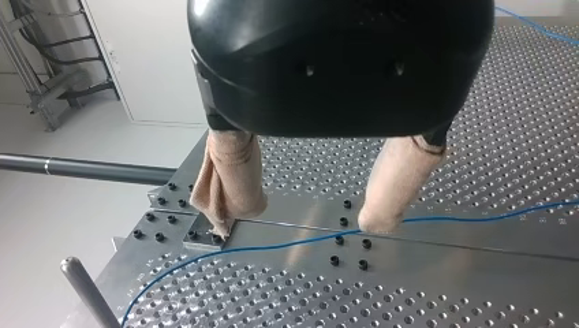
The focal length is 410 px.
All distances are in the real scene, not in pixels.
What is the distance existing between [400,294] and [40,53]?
2.367m

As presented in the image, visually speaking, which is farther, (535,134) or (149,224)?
(535,134)

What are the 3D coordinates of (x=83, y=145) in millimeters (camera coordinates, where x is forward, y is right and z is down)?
(1928, -973, -145)

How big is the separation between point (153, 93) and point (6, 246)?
84.8cm

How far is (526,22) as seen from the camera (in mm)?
918

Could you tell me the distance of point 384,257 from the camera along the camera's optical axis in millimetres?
444

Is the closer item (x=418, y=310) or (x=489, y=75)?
(x=418, y=310)

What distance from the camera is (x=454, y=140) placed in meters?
0.600

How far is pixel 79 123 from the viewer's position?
2.098m

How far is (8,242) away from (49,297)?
38.3 centimetres

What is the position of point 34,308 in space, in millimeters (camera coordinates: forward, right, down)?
(1301, -813, 411)

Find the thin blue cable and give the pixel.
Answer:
[273, 246]

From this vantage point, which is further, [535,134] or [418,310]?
[535,134]

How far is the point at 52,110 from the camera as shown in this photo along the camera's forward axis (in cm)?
209.7

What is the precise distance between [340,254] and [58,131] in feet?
6.663

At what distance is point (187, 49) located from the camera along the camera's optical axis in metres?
1.712

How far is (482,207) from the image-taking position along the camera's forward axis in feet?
1.607

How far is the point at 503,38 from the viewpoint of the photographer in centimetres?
86.0
